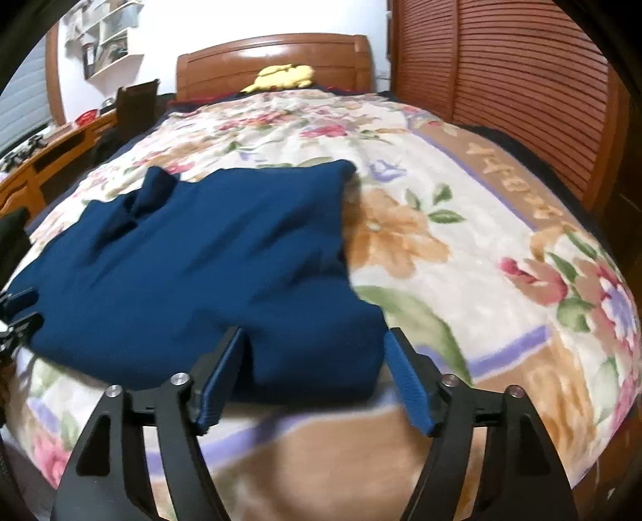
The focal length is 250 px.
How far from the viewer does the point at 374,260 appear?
0.733ft

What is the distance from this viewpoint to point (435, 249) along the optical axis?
0.797ft

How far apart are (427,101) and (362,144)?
2.642 feet

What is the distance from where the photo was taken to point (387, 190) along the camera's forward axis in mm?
338

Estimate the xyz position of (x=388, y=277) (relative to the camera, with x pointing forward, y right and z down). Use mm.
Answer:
(208, 65, 10)

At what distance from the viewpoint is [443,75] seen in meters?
0.700

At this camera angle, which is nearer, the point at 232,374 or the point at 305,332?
the point at 232,374

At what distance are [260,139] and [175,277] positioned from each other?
20.17 inches

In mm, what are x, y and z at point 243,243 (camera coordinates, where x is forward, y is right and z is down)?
(175, -51, -17)

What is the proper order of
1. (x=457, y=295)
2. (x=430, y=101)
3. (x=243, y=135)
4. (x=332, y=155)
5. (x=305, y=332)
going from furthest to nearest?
(x=430, y=101), (x=243, y=135), (x=332, y=155), (x=457, y=295), (x=305, y=332)

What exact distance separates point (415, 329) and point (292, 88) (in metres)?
1.643

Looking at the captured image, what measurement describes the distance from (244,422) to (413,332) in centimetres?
12.7

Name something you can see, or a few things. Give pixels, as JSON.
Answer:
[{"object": "desk", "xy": [52, 156]}]

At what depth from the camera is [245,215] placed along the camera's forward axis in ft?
0.636

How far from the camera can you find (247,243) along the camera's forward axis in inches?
6.83

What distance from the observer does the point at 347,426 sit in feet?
0.377

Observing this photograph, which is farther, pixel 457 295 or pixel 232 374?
pixel 457 295

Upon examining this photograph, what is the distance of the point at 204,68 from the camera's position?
50.64 inches
